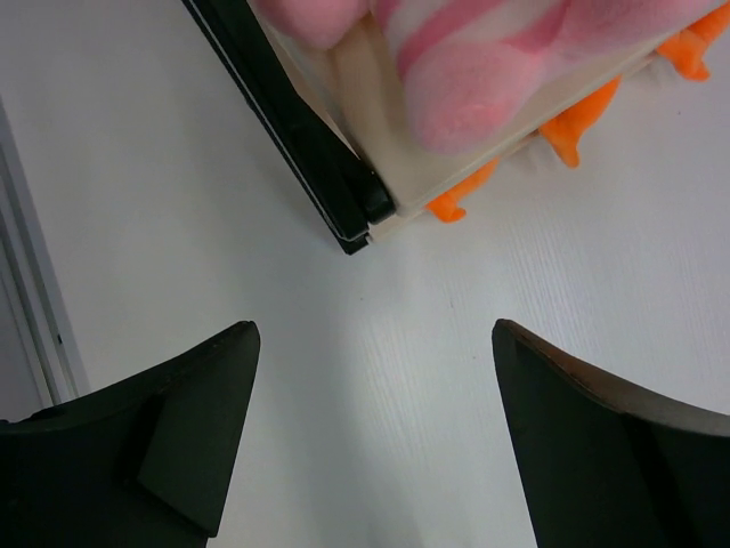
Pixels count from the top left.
Prompt: Which sits further from the lens, the spot at (x=594, y=483) or the spot at (x=414, y=73)?
A. the spot at (x=414, y=73)
B. the spot at (x=594, y=483)
Response: A.

Prompt: Which is at less depth: the spot at (x=456, y=148) or the spot at (x=391, y=386)?
A. the spot at (x=456, y=148)
B. the spot at (x=391, y=386)
Response: A.

Prompt: If I'm looking through this camera, how far away is the spot at (x=388, y=410)?
A. 16.9 inches
B. 32.9 inches
Response: A.

Prompt: distance the spot at (x=388, y=410) and the spot at (x=699, y=274)
A. 13.2 inches
B. 7.2 inches
Response: A.

